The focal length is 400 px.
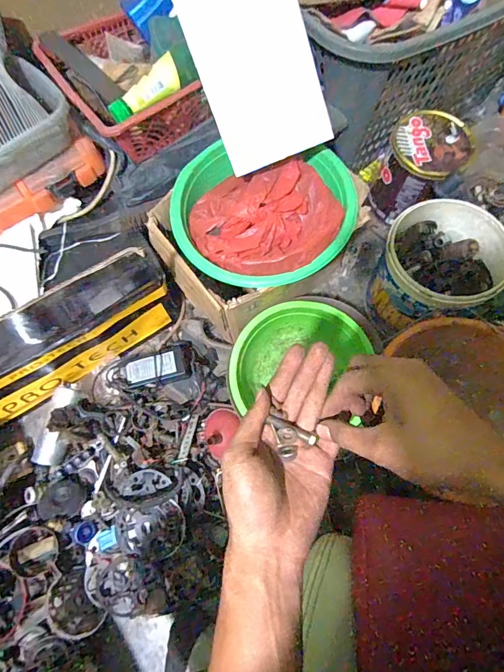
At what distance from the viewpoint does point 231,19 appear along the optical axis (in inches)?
20.68

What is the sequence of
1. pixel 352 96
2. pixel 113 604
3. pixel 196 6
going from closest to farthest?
pixel 196 6, pixel 113 604, pixel 352 96

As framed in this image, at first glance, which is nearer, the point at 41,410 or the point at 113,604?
the point at 113,604

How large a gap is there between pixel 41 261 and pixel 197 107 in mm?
328

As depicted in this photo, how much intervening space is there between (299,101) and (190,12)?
17.5cm

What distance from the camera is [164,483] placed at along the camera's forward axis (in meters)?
0.61

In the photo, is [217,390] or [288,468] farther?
[217,390]

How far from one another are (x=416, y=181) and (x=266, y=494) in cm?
61.5

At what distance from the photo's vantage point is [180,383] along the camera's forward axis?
702 millimetres

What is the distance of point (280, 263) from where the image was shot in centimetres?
56.2

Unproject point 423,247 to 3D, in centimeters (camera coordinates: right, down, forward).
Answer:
(28.1, -14.4, 66.2)

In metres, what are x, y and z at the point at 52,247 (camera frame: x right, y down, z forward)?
(-0.300, -0.132, 0.608)

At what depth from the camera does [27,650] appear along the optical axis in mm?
555

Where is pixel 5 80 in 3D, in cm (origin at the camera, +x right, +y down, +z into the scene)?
(-33.7, -35.0, 55.3)

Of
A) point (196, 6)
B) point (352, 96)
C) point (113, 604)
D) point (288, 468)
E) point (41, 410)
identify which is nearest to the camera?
point (288, 468)

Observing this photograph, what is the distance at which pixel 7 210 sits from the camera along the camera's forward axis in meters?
0.58

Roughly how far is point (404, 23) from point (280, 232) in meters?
0.35

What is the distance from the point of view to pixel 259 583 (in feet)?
0.93

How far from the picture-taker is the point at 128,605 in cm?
59.7

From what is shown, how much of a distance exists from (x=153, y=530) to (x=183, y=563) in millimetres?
66

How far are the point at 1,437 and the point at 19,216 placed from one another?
0.37 metres

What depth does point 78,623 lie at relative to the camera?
0.57 meters
